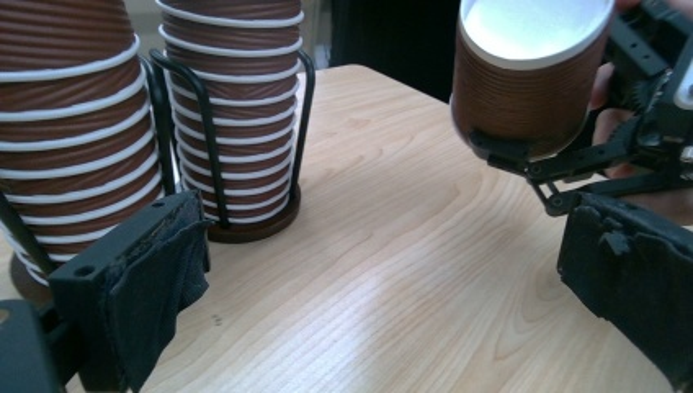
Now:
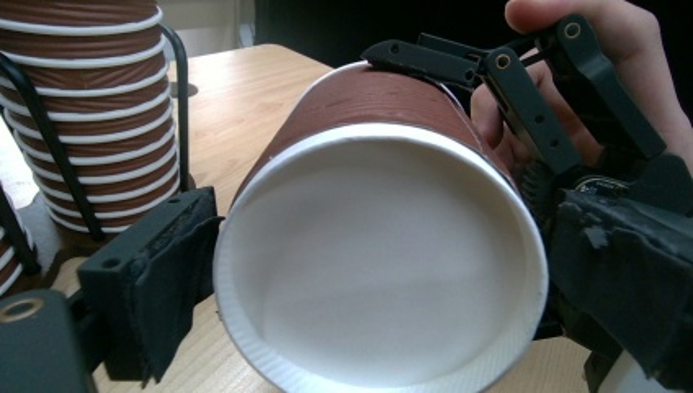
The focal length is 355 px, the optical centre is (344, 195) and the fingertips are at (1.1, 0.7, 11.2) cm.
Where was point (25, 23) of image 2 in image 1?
[213, 48]
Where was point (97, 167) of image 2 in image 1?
[236, 165]
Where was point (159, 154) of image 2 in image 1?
[281, 158]
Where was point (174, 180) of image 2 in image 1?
[287, 182]
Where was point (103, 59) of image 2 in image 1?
[259, 76]
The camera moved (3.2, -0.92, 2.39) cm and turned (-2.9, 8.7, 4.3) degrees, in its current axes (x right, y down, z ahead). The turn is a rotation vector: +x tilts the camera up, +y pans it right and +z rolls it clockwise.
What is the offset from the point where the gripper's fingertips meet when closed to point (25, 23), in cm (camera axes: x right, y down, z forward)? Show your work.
In image 1: (213, 48)
Lens distortion: small
With the camera's turn undone = (213, 48) rotated by (2.9, -8.7, -4.3) degrees = (131, 28)
Parallax in x = 131 - 25 = 106 px
Pixels from centre = 131 - 344 = -213 px
Depth = (focal length * move right - pixels from centre * move ahead) / parallax = (355 * 3.2 - (-213) * 2.39) / 106 = (1136 - (-509.07)) / 106 = 1645.07 / 106 = 15.5 cm
Right of the camera = (x - centre x) * depth / focal length = (25 - 344) * 15.5 / 355 = -13.9 cm
Down from the camera = (y - centre y) * depth / focal length = (23 - 195) * 15.5 / 355 = -7.5 cm
From the fingertips = (right, down, depth) - fingertips = (-13.9, -7.5, 15.5) - (1.1, 0.7, 11.2) = (-15.0, -8.2, 4.3) cm
Between the fingers? no
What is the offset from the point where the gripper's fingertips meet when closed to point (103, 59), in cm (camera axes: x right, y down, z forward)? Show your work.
In image 1: (259, 76)
Lens distortion: small
With the camera's turn undone = (259, 76) rotated by (2.9, -8.7, -4.3) degrees = (187, 58)
Parallax in x = 187 - 103 = 84 px
Pixels from centre = 187 - 344 = -157 px
Depth = (focal length * move right - pixels from centre * move ahead) / parallax = (355 * 3.2 - (-157) * 2.39) / 84 = (1136 - (-375.23)) / 84 = 1511.23 / 84 = 18.0 cm
Right of the camera = (x - centre x) * depth / focal length = (103 - 344) * 18.0 / 355 = -12.2 cm
Down from the camera = (y - centre y) * depth / focal length = (59 - 195) * 18.0 / 355 = -6.9 cm
From the fingertips = (right, down, depth) - fingertips = (-12.2, -6.9, 18.0) - (1.1, 0.7, 11.2) = (-13.3, -7.6, 6.8) cm
Between the fingers? no
